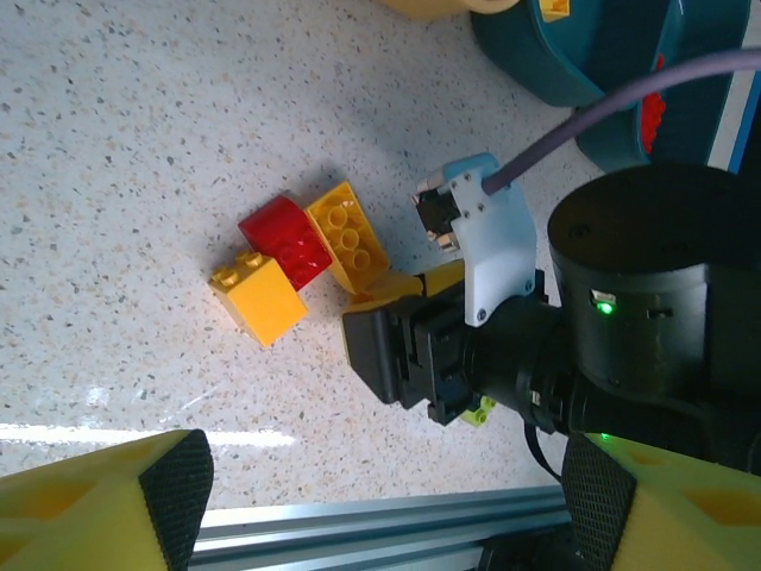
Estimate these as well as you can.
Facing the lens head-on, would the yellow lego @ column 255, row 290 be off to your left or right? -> right
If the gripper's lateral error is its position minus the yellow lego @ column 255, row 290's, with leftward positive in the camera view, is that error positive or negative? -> negative
